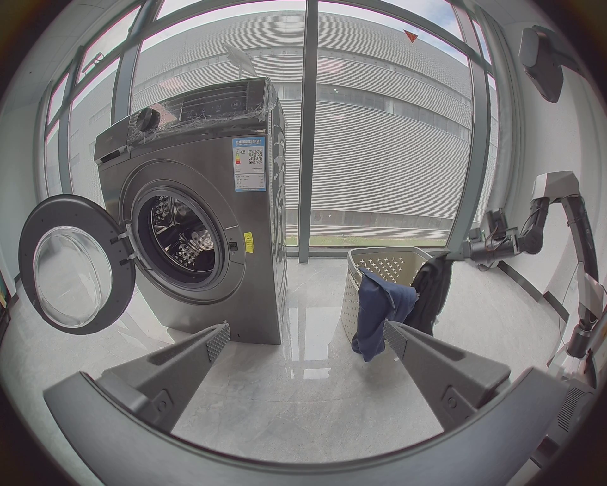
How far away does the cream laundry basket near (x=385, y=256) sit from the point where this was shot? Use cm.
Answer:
67.1
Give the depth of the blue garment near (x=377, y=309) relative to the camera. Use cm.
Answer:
40.4
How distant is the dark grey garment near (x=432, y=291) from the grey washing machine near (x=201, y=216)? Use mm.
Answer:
681
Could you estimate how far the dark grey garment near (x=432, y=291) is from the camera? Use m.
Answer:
0.414
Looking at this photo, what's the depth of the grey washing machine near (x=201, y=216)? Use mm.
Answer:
353
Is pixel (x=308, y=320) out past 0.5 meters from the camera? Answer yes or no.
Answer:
Yes.
